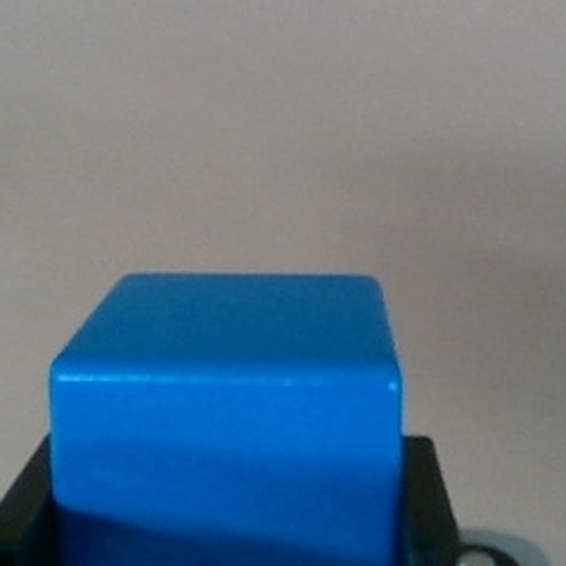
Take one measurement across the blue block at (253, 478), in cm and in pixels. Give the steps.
True size ≈ 5.1 cm
Endpoints: (53, 478), (399, 478)
Apparent size = 399 - 53 = 346 px
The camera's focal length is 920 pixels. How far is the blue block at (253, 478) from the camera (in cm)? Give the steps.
Depth = focal length · true size / apparent size = 920 · 5.1 / 346 = 13.6 cm
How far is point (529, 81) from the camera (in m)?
0.438
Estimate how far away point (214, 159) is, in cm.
45.4
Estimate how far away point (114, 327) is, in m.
0.148
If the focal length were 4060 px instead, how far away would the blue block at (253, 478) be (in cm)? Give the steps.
Depth = focal length · true size / apparent size = 4060 · 5.1 / 346 = 59.8 cm
